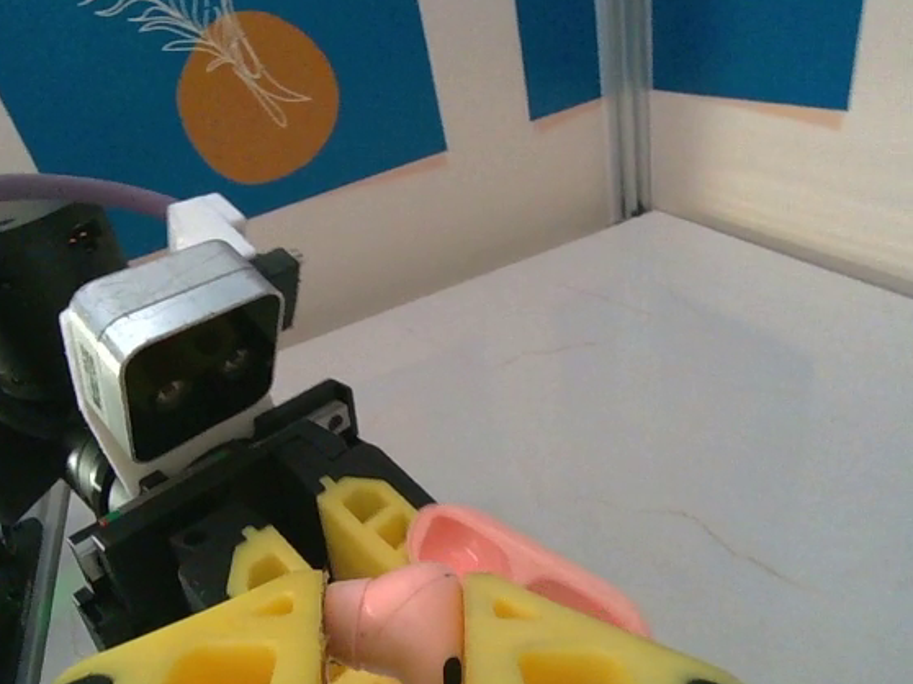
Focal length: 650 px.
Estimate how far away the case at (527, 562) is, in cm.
14.5
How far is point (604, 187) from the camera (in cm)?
82.4
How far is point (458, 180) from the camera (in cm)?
75.2
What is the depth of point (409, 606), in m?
0.083
